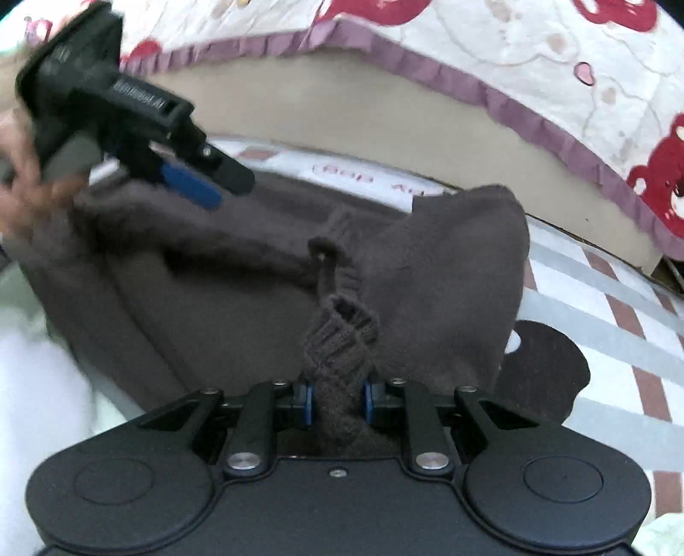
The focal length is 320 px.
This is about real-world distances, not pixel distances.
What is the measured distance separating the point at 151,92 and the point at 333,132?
43.3 cm

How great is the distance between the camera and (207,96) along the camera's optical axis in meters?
0.50

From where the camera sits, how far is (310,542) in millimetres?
39

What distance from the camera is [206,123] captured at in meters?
0.54

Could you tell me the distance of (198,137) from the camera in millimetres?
128

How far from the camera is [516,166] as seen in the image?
1.416 feet

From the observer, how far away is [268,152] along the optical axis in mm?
506

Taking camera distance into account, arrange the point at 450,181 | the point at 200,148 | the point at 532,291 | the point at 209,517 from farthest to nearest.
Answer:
the point at 450,181 → the point at 532,291 → the point at 200,148 → the point at 209,517

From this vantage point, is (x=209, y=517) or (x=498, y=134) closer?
(x=209, y=517)

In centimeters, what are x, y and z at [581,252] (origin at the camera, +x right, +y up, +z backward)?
(39.1, 7.5, -41.6)

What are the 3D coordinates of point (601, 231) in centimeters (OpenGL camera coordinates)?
(47.3, 12.2, -43.5)

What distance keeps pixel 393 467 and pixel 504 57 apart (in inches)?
20.33

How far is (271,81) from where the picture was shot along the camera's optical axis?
17.83 inches

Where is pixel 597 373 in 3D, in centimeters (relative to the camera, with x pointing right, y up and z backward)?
(24.5, -7.3, -23.1)

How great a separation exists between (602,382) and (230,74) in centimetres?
71.4

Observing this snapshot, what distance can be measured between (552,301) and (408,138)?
333 mm

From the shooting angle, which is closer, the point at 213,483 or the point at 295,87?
the point at 213,483

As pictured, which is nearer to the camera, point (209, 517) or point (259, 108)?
point (209, 517)

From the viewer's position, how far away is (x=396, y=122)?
1.483 ft

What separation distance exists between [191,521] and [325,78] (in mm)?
556

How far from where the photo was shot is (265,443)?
0.208 feet

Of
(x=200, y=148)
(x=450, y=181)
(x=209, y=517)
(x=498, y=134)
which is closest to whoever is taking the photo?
(x=209, y=517)

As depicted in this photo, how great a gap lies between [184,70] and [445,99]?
1.666ft
